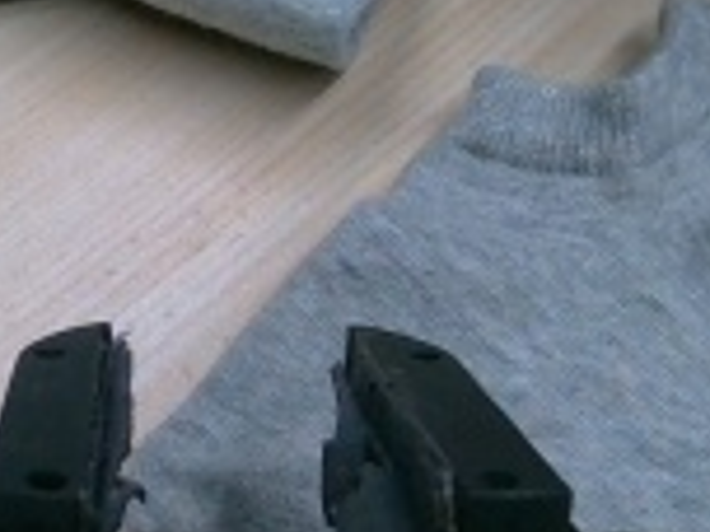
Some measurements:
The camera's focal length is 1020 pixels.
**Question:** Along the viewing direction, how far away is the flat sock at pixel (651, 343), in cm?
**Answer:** 15.7

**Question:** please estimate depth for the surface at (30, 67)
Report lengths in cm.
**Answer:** 17.3

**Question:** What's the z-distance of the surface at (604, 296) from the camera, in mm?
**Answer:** 159

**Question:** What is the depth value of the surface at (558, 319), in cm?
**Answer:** 15.5

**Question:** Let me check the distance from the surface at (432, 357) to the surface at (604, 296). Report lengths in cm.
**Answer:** 6.5

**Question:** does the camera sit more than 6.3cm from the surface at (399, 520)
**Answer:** yep

